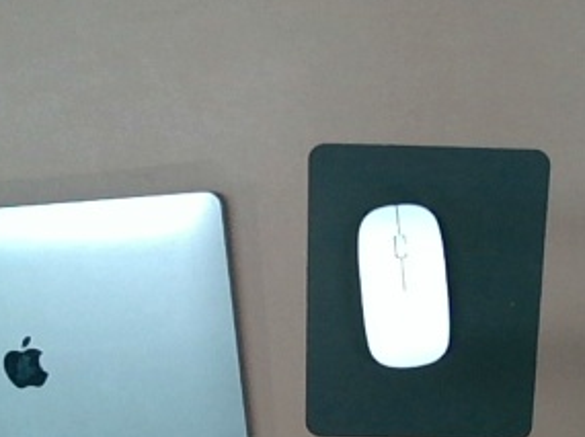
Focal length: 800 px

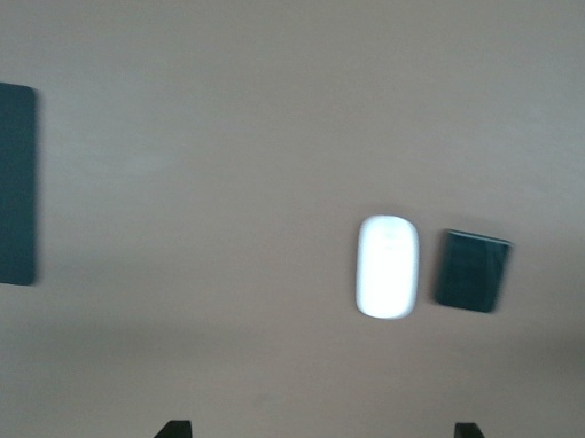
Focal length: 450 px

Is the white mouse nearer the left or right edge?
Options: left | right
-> right
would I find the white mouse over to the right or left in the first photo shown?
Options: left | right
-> right
